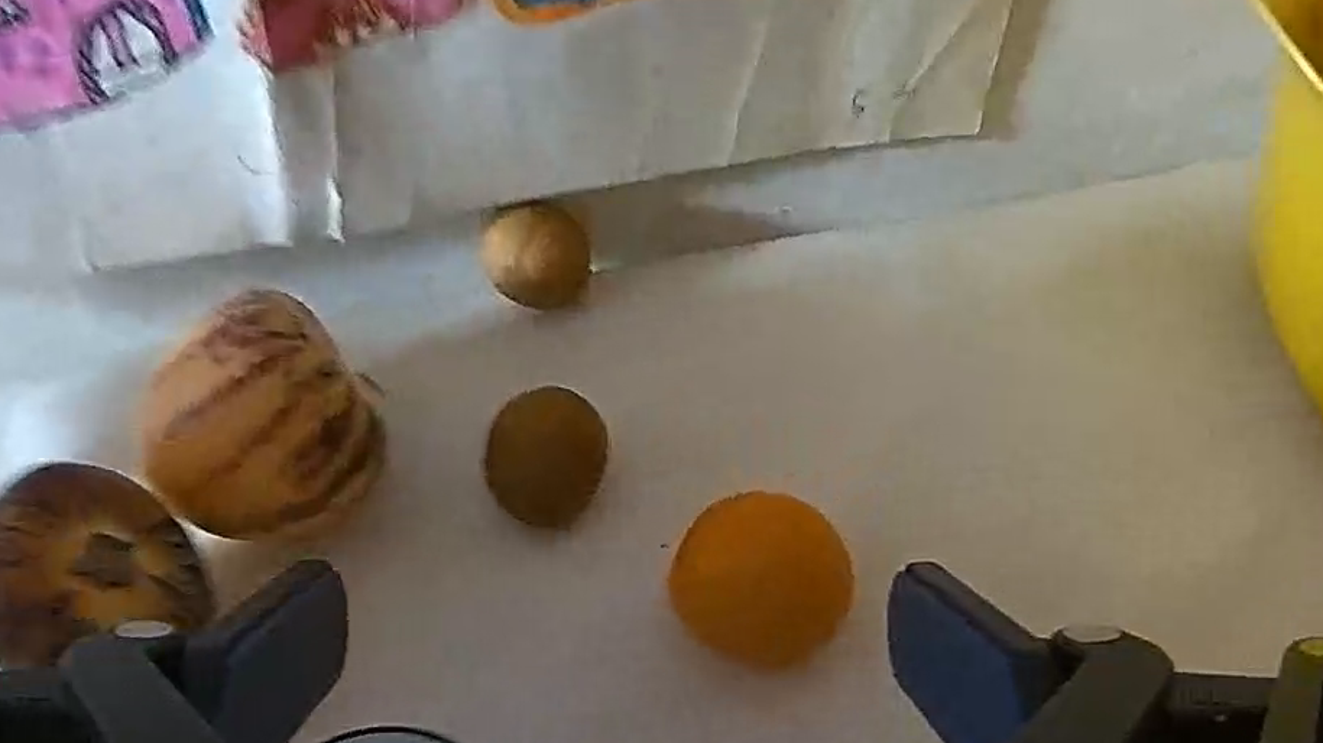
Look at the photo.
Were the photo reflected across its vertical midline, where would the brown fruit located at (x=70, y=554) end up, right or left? right
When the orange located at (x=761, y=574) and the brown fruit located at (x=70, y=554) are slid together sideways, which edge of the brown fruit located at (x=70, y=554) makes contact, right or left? right
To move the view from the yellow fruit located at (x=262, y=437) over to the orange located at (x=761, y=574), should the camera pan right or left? right
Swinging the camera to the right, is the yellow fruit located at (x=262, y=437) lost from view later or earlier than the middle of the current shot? earlier
